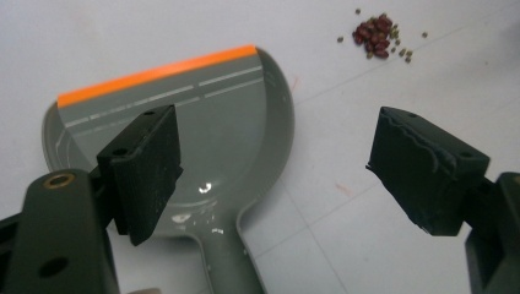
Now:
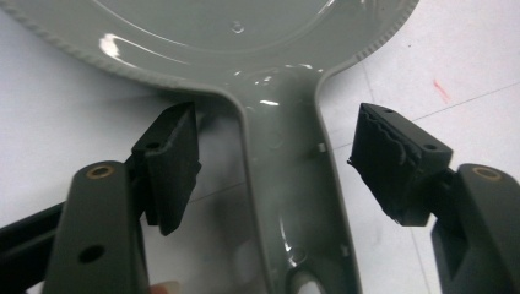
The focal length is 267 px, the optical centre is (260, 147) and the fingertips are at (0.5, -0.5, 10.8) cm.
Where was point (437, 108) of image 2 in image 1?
[342, 201]
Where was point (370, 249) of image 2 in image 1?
out of view
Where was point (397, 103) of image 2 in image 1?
[313, 204]
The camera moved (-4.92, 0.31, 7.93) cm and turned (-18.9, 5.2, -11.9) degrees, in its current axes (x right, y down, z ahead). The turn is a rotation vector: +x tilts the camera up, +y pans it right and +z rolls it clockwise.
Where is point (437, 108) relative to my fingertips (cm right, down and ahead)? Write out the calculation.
In image 1: (342, 201)
Lens distortion: small
Corrected for the turn = (342, 201) rotated by (18.9, -5.2, 11.9) degrees = (311, 125)
Parallax in x = 311 - 437 = -126 px
Pixels from centre = 311 - 260 = 51 px
Depth = (focal length * move right - pixels from centre * move ahead) / parallax = (267 * (-4.92) - 51 * 7.93) / (-126) = (-1313.64 - 404.43) / (-126) = -1718.07 / (-126) = 13.6 cm
Right of the camera = (x - centre x) * depth / focal length = (437 - 260) * 13.6 / 267 = 9.0 cm
Down from the camera = (y - centre y) * depth / focal length = (108 - 147) * 13.6 / 267 = -2.0 cm
Offset = (right, down, depth) - fingertips = (9.0, -2.0, 13.6) - (0.5, -0.5, 10.8) = (8.5, -1.5, 2.8) cm
Between the fingers? no
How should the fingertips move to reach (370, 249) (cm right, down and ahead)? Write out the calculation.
In image 1: out of view, so can't triangulate
Estimated depth: about 12.6 cm
Right of the camera = (x - centre x) * depth / focal length = (370 - 260) * 12.6 / 267 = 5.2 cm
Down from the camera = (y - centre y) * depth / focal length = (249 - 147) * 12.6 / 267 = 4.8 cm
Offset = (right, down, depth) - fingertips = (5.2, 4.8, 12.6) - (0.5, -0.5, 10.8) = (4.7, 5.3, 1.8) cm
Between the fingers? no
